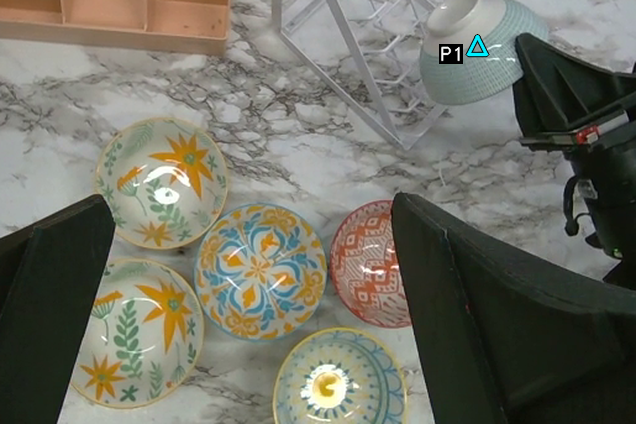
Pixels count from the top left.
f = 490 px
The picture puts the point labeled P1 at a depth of 39.0cm.
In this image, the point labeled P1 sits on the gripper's right.
